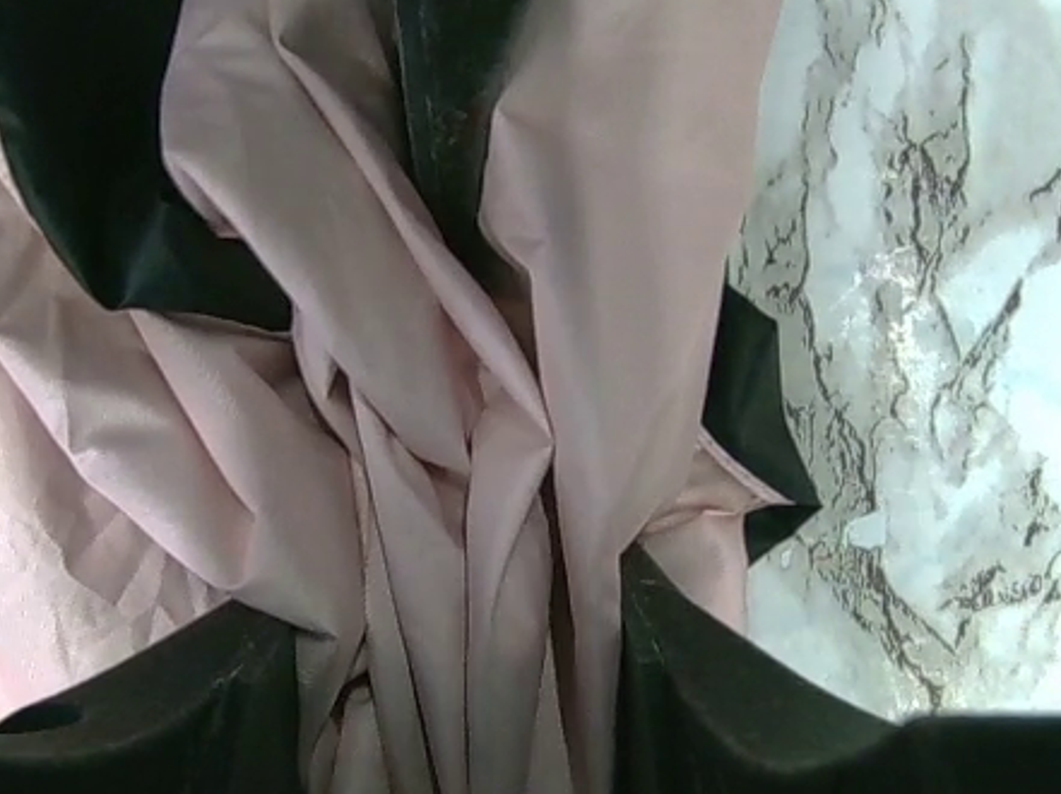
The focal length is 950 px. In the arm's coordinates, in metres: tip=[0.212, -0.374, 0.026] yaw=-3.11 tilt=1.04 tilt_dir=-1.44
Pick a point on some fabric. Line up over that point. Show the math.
Fabric: pixel (15, 477)
Going straight down, the gripper lands at: (476, 548)
Offset right in the image ≈ -0.049 m
Offset up in the image ≈ 0.008 m
Image right, in the arm's axes = (cos(yaw), sin(yaw)) = (cos(-3.11), sin(-3.11)) = (-1.000, -0.032)
Image up, in the arm's axes = (-sin(yaw), cos(yaw)) = (0.032, -1.000)
Move = offset right × image right + offset up × image up = -0.049 × (-1.000, -0.032) + 0.008 × (0.032, -1.000) = (0.049, -0.006) m
Goal = tip + move = (0.212, -0.374) + (0.049, -0.006) = (0.261, -0.380) m
Length of the move = √(0.049² + (-0.006)²) = 0.049 m
Already lined up (within 0.02 m)? 0.049 ≥ 0.02, so no
